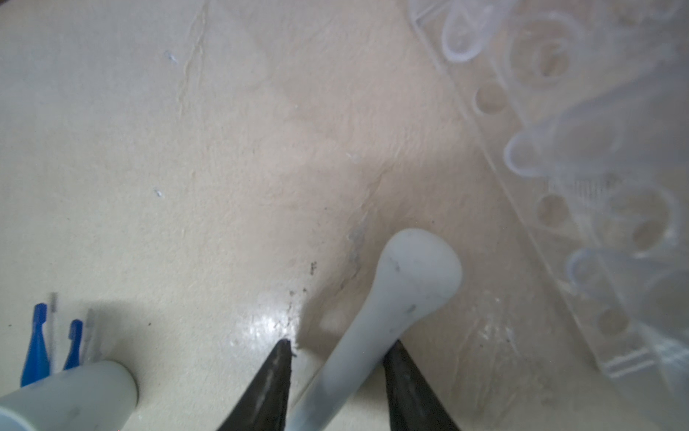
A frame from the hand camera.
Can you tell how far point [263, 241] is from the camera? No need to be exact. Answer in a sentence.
The distance between the lens and point [263, 241] is 10cm.
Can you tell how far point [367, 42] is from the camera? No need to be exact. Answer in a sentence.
The distance between the lens and point [367, 42] is 9cm.
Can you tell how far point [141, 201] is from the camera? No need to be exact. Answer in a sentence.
The distance between the lens and point [141, 201] is 11cm.
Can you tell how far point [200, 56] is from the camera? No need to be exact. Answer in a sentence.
The distance between the lens and point [200, 56] is 10cm.
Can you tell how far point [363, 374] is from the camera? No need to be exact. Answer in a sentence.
The distance between the lens and point [363, 374] is 9cm.
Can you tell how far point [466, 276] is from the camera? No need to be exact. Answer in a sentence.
The distance between the lens and point [466, 276] is 9cm.
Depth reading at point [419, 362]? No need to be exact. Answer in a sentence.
The estimated depth of point [419, 362] from the camera is 10cm.
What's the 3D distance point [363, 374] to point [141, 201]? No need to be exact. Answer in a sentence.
The distance from point [363, 374] to point [141, 201] is 12cm.
